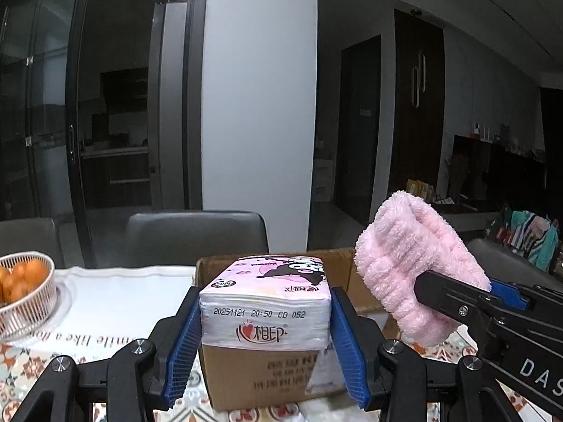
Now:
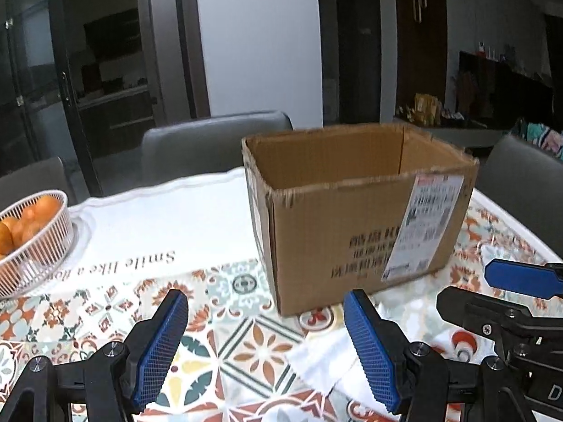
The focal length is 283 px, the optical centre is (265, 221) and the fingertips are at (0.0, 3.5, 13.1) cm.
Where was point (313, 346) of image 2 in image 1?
out of view
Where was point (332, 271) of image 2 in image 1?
[254, 384]
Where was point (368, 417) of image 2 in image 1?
out of view
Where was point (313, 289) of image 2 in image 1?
[239, 395]
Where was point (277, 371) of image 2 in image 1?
out of view
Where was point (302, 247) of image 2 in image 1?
[228, 361]
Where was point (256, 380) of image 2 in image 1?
out of view
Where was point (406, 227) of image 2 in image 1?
[324, 356]
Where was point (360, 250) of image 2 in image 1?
[279, 371]
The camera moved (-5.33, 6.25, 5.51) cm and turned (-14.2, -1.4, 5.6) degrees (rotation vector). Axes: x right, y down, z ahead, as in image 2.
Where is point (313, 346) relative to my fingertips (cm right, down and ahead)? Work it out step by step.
Match in image 1: out of view, so can't triangulate
Depth by eye: about 24.6 cm
Right of the camera: about 4.5 cm
Down from the camera: about 11.8 cm
From the fingertips = (right, down, depth) - fingertips = (4.5, 11.8, 24.6) - (0.0, 3.5, 13.1) = (4.5, 8.3, 11.5) cm
Between the fingers? no
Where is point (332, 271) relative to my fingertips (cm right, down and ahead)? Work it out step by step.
Match in image 1: (254, 384)
Lens distortion: significant, but it mostly cancels in the depth
Corrected for the turn = (254, 384) rotated by (14.2, 1.4, -5.6) degrees = (273, 301)
Parallax in x = 273 - 332 = -59 px
Pixels from centre = 273 - 265 = 8 px
Depth = (focal length * move right - pixels from centre * move ahead) / parallax = (283 * (-5.33) - 8 * 5.51) / (-59) = (-1508.39 - 44.08) / (-59) = -1552.47 / (-59) = 26.3 cm
Right of the camera: about 6.4 cm
Down from the camera: about 4.8 cm
From the fingertips = (right, down, depth) - fingertips = (6.4, 4.8, 26.3) - (0.0, 3.5, 13.1) = (6.4, 1.3, 13.2) cm
Between the fingers? no
